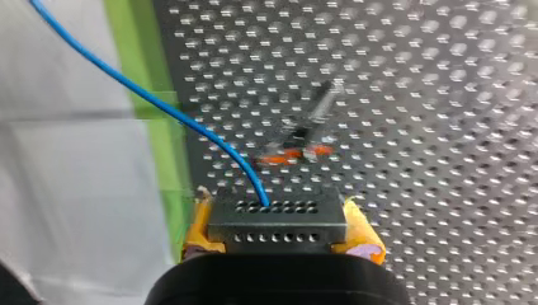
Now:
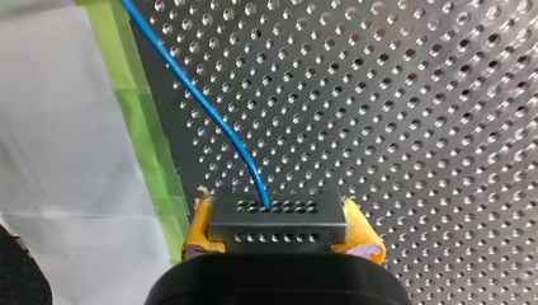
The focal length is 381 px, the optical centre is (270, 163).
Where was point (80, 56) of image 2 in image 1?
[130, 154]
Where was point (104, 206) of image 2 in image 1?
[134, 283]
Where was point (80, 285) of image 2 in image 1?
out of view
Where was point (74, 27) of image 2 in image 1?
[127, 130]
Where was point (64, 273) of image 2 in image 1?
out of view
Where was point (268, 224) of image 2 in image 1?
on the gripper
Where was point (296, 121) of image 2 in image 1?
hidden
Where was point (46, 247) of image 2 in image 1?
out of view
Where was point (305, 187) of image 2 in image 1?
hidden
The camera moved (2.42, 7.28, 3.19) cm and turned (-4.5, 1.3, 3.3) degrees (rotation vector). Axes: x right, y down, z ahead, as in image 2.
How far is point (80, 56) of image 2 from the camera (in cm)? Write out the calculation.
Same point in image 1: (130, 154)
Lens distortion: small
With the camera's turn undone = (130, 154) rotated by (4.5, -1.3, -3.3) degrees = (118, 132)
Parallax in y = 132 - 56 = 76 px
Pixels from centre = 132 - 163 = -31 px
Depth = (focal length * move down - pixels from centre * move ahead) / parallax = (381 * 7.28 - (-31) * 3.19) / 76 = (2773.68 - (-98.89)) / 76 = 2872.57 / 76 = 37.8 cm
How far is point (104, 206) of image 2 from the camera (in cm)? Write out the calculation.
Same point in image 1: (134, 283)
Lens distortion: small
With the camera's turn undone = (134, 283) rotated by (4.5, -1.3, -3.3) degrees = (134, 259)
Parallax in y = 259 - 206 = 53 px
Pixels from centre = 259 - 163 = 96 px
Depth = (focal length * move down - pixels from centre * move ahead) / parallax = (381 * 7.28 - 96 * 3.19) / 53 = (2773.68 - 306.24) / 53 = 2467.44 / 53 = 46.6 cm
